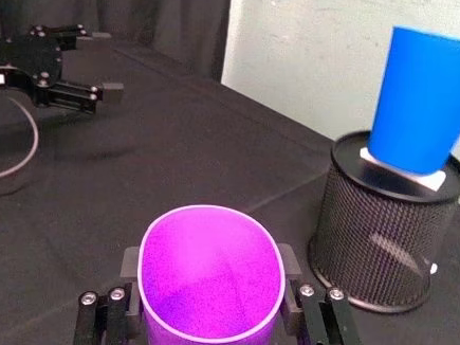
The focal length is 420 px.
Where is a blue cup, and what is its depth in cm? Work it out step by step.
Position in the image: (439, 77)
Edge pixels: (422, 173), (452, 38)
Size in pixels = √((452 − 422)² + (173 − 38)²) = 138 px
Real size ≈ 8.2 cm
Distance from the camera = focal length × real size ÷ size in pixels = 420 × 8.2 ÷ 138 = 25.0 cm
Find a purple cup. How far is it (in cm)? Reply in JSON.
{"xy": [212, 278], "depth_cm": 17.0}
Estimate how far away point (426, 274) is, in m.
0.281
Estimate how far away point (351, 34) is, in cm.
76.5
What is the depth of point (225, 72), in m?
1.069
